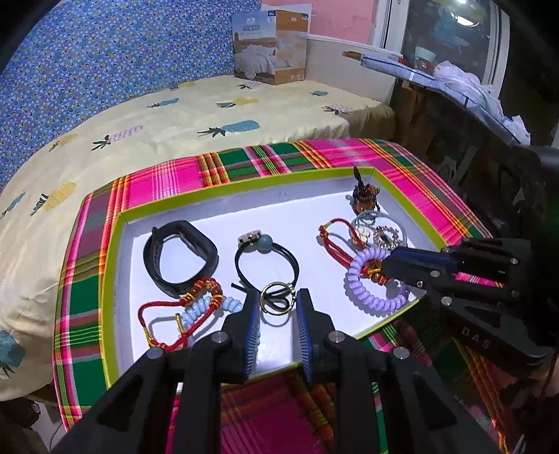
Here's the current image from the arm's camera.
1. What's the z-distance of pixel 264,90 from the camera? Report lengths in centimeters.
89.6 centimeters
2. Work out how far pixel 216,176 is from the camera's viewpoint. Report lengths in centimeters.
24.1 centimeters
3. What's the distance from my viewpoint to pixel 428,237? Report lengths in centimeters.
17.6 centimeters
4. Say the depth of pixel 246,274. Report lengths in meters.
0.162 meters
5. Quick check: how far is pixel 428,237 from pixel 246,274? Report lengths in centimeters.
17.8 centimeters
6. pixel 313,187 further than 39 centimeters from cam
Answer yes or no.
No
